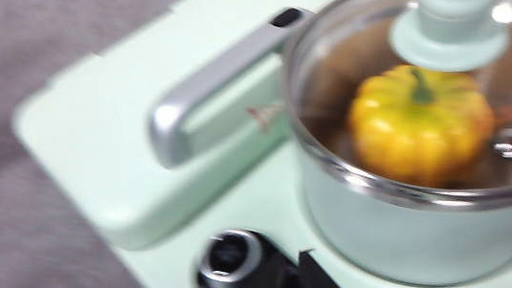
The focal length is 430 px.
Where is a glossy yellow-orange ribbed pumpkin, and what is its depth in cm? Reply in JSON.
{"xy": [421, 127], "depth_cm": 24.3}
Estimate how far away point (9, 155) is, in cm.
42.4
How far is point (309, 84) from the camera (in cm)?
24.7
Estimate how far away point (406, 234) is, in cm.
19.7
